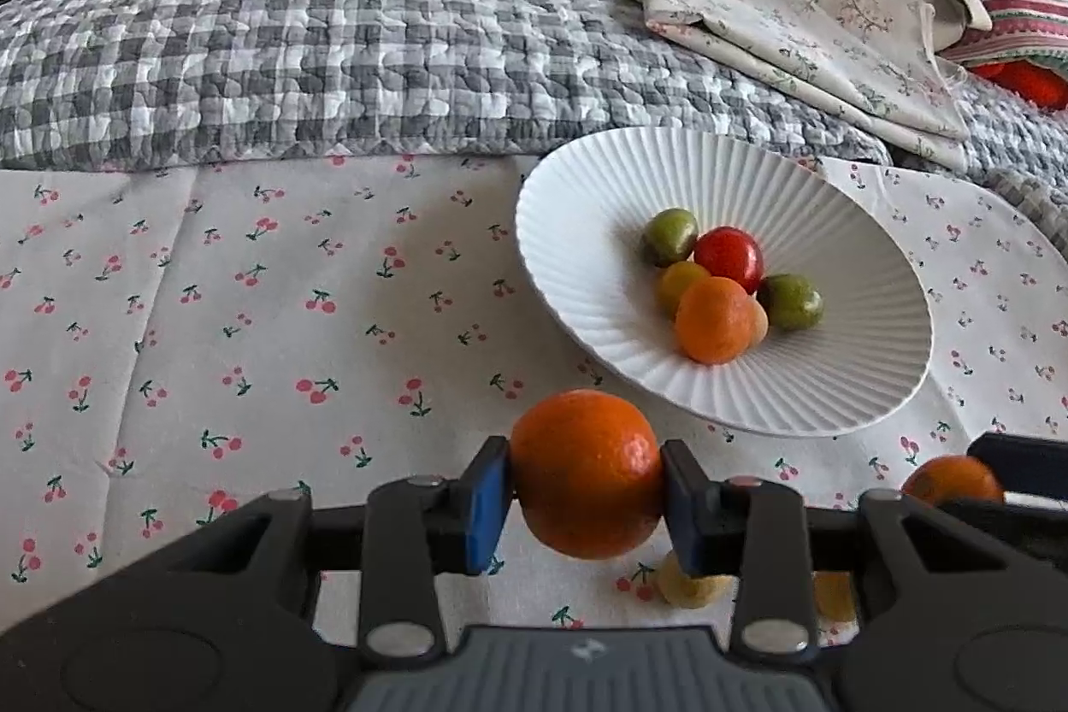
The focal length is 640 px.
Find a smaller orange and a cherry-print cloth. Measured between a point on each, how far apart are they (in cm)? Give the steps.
Smaller orange: pixel (716, 324), depth: about 26.1 cm
Cherry-print cloth: pixel (136, 355), depth: about 23.2 cm
Difference across the image: about 25.4 cm
Depth difference = 26.1 - 23.2 = 2.9 cm
Total distance = sqrt(difference across the image^2 + depth difference^2) = sqrt(25.4^2 + 2.9^2) = 25.6 cm
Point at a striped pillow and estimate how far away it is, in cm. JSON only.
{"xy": [1053, 19], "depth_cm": 52.6}
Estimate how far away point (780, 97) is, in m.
0.448
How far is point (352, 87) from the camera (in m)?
0.341
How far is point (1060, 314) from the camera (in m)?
0.366
